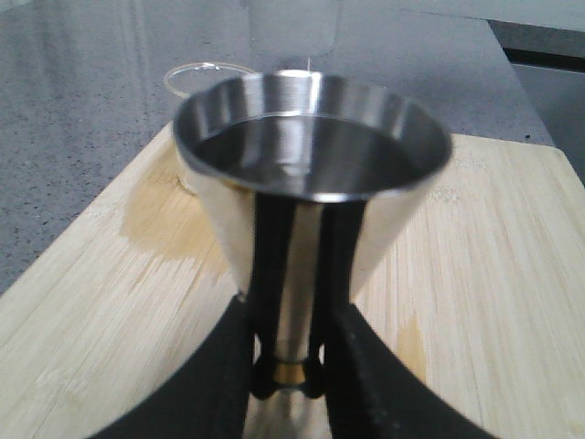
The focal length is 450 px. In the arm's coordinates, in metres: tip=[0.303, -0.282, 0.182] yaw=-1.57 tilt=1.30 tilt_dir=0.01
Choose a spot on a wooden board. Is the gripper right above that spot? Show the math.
Wooden board: pixel (473, 296)
Spot straight below the gripper: (291, 329)
Offset right in the picture ≈ 0.084 m
Offset up in the picture ≈ 0.066 m
Picture right, in the arm's axes = (cos(yaw), sin(yaw)) = (cos(-1.57), sin(-1.57)) = (0.001, -1.000)
Picture up, in the arm's axes = (-sin(yaw), cos(yaw)) = (1.000, 0.001)
Move = offset right × picture right + offset up × picture up = 0.084 × (0.001, -1.000) + 0.066 × (1.000, 0.001) = (0.066, -0.084) m
Goal = tip + move = (0.303, -0.282) + (0.066, -0.084) = (0.369, -0.366) m
Distance to move = √(0.066² + (-0.084)²) = 0.107 m
Lined up (within 0.02 m)? 0.107 ≥ 0.02, so no
